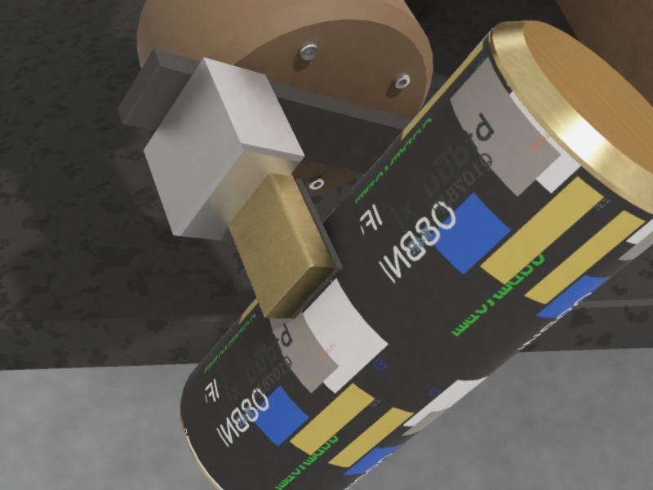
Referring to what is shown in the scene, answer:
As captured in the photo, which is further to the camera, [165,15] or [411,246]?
[165,15]

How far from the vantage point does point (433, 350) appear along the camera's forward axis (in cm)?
17.4

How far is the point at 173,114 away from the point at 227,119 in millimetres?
23

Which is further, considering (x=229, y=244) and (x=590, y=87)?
(x=229, y=244)

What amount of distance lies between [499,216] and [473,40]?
44.8 centimetres

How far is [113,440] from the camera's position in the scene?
1346mm

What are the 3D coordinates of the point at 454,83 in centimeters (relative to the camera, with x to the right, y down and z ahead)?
(2.5, -3.2, 16.5)

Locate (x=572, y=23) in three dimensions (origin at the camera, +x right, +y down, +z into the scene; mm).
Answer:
(171, -154, 581)

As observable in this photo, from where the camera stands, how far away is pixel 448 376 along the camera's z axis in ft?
0.589

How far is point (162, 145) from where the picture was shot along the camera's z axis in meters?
0.199

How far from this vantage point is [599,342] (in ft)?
1.208

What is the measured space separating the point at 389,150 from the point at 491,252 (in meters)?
0.035

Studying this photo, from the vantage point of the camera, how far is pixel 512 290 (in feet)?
0.531

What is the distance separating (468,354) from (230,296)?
0.686 ft

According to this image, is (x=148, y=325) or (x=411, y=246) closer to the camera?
(x=411, y=246)

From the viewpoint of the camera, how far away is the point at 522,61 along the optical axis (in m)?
0.152

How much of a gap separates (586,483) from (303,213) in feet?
3.861

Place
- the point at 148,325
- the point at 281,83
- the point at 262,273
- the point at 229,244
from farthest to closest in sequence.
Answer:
1. the point at 229,244
2. the point at 148,325
3. the point at 281,83
4. the point at 262,273

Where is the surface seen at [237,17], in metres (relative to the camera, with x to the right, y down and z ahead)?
(-0.022, -0.055, 0.204)

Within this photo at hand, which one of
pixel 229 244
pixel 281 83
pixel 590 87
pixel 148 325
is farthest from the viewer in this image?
pixel 229 244

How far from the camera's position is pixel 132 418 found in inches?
54.40

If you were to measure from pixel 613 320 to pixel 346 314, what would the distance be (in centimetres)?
21.8

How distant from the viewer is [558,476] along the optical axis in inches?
49.09
